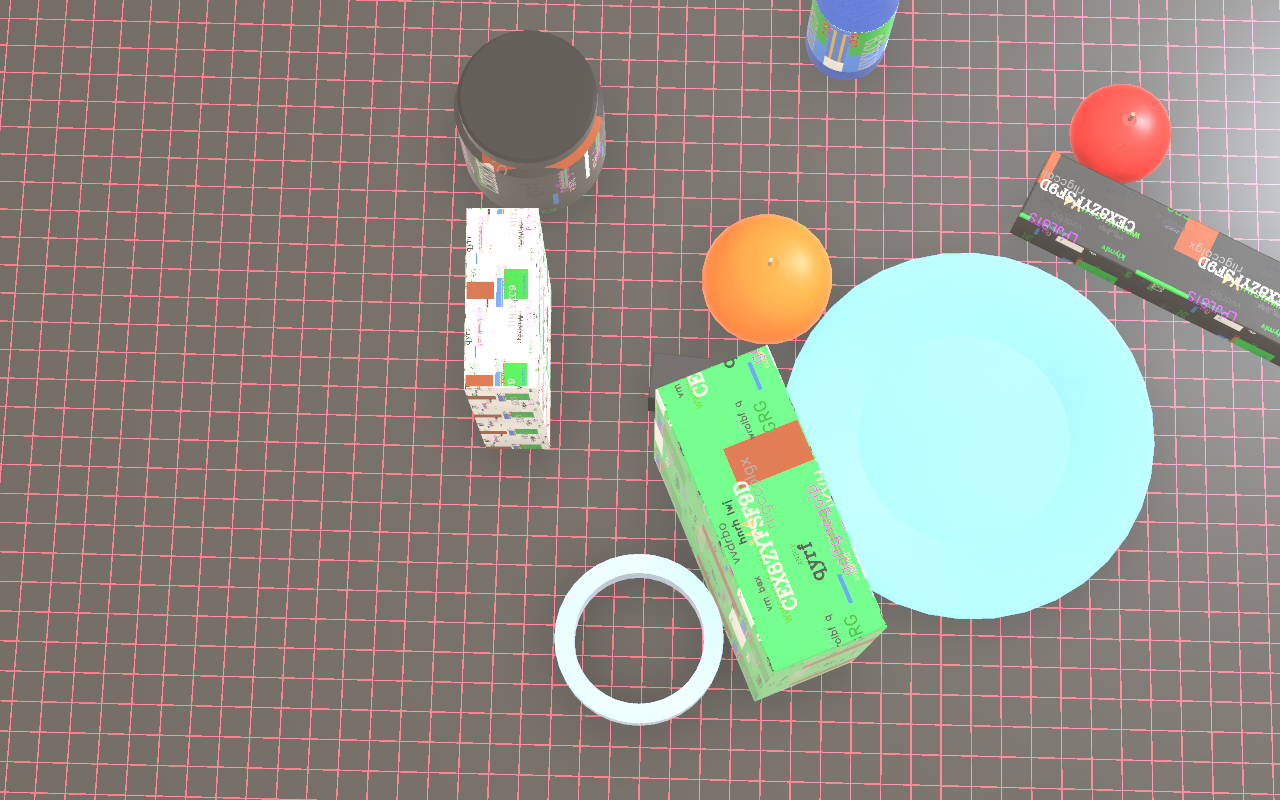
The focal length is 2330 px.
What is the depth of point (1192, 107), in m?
1.439
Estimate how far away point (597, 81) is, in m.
1.356
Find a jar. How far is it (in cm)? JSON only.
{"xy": [531, 121], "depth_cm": 133.1}
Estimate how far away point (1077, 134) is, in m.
1.395
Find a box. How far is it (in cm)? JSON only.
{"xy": [762, 524], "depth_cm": 118.2}
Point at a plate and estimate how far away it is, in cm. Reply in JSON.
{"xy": [975, 433], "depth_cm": 139.4}
